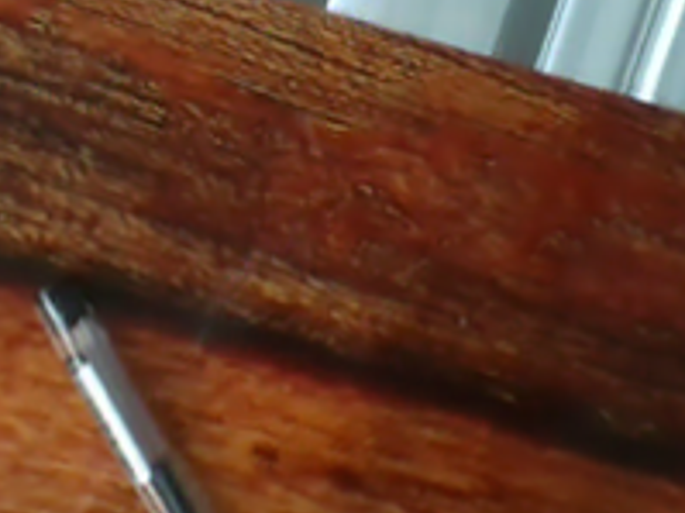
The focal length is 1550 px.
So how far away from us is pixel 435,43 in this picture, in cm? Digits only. 27.1
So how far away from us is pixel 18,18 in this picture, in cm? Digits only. 27.0
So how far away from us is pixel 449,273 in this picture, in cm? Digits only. 27.3
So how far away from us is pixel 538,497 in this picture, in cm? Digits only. 27.6
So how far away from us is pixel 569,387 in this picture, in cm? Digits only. 27.5
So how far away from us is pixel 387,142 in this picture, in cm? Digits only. 27.2
